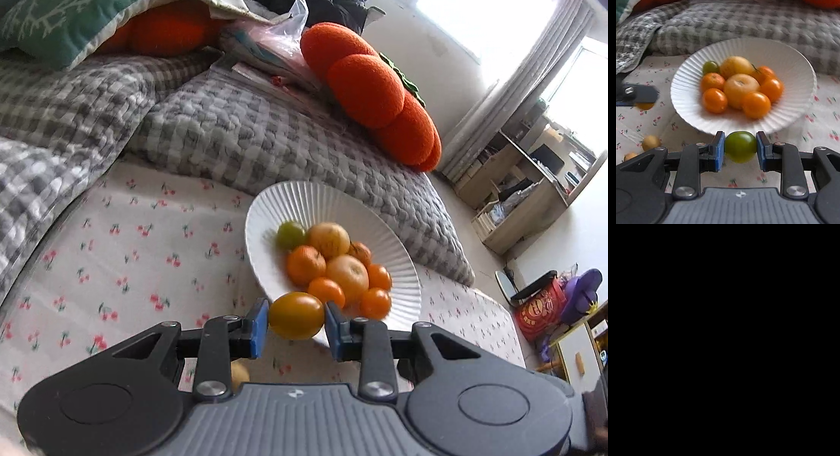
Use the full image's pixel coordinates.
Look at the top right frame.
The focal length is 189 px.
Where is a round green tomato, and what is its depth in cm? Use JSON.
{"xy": [740, 146], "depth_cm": 12.9}
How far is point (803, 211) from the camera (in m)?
0.046
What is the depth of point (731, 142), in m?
0.132
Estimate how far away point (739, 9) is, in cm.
39.7
